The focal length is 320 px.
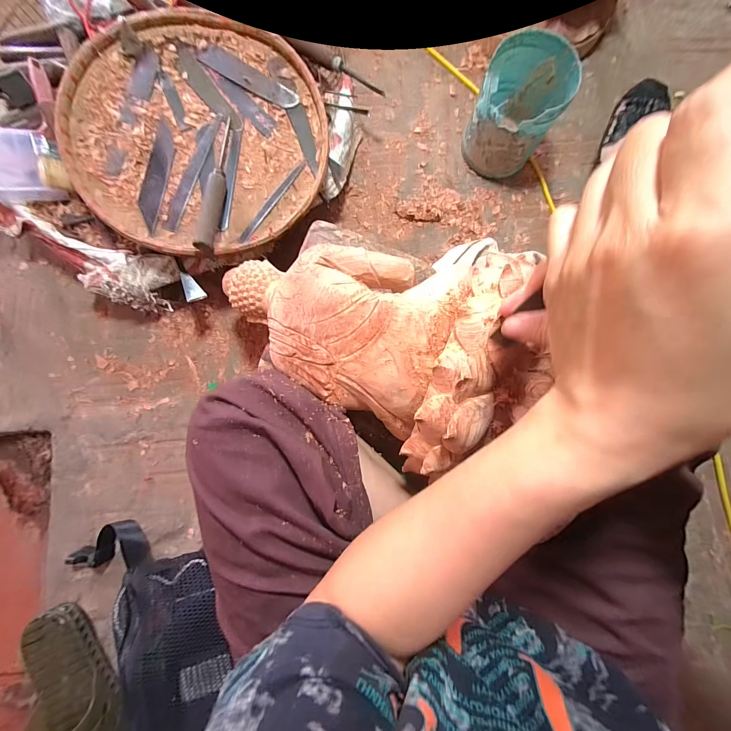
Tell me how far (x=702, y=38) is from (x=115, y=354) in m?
1.09

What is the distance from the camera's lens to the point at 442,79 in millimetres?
526

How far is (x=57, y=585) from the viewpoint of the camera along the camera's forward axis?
0.42m

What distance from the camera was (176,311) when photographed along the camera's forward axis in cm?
46.2

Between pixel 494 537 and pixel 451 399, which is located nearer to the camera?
pixel 494 537

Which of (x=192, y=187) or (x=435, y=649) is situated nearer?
(x=435, y=649)

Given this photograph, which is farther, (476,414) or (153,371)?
(153,371)

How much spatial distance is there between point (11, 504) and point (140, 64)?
624 mm

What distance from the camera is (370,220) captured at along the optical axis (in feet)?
1.60

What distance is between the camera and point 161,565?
38.4 cm

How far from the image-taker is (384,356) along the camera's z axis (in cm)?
27.8

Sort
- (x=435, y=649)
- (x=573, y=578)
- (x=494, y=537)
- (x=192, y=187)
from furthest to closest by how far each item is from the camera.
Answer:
(x=192, y=187), (x=573, y=578), (x=435, y=649), (x=494, y=537)

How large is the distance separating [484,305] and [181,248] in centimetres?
33.7

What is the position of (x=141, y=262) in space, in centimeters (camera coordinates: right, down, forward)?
(-27.8, -12.8, 40.1)

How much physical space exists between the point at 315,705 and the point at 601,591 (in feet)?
0.72

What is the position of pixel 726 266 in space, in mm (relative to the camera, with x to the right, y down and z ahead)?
(99, -27, 88)

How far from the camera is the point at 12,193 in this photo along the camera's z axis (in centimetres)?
40.4

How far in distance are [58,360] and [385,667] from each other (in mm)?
552

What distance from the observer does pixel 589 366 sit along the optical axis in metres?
0.13

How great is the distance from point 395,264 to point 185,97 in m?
0.35

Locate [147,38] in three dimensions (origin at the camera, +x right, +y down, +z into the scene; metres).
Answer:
(-0.264, -0.397, 0.391)

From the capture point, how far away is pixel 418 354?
10.49 inches

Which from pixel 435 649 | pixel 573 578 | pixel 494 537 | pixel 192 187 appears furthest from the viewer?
pixel 192 187
